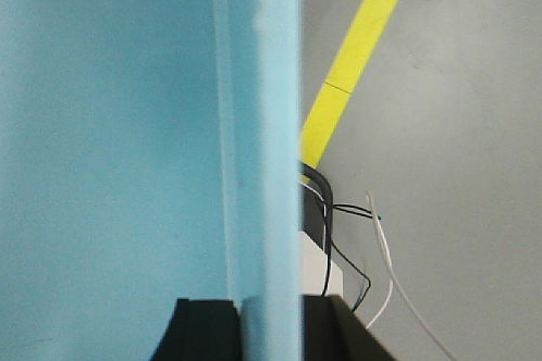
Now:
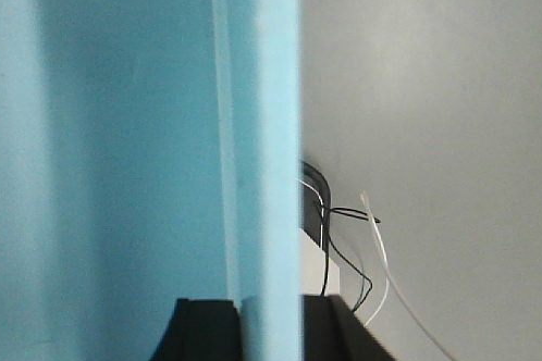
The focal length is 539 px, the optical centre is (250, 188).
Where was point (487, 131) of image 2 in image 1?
[494, 131]
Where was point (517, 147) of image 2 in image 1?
[524, 148]
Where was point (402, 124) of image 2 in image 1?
[408, 123]
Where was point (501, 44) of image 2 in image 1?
[509, 43]
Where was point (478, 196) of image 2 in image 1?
[484, 197]
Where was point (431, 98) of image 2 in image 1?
[438, 97]
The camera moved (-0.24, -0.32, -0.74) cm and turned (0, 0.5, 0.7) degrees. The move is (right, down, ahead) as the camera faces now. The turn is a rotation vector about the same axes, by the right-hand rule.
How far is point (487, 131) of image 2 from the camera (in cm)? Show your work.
In image 1: (494, 131)
Lens distortion: small
Corrected for the turn = (494, 131) rotated by (0, -0.5, -0.7) degrees = (488, 128)
Parallax in y = 128 - 131 = -3 px, too small to triangulate
Depth ≈ 99.8 cm
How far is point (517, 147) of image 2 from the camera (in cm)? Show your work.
In image 1: (524, 148)
Lens distortion: small
Corrected for the turn = (524, 148) rotated by (0, -0.5, -0.7) degrees = (518, 145)
Parallax in y = 145 - 147 = -2 px, too small to triangulate
Depth ≈ 100.7 cm
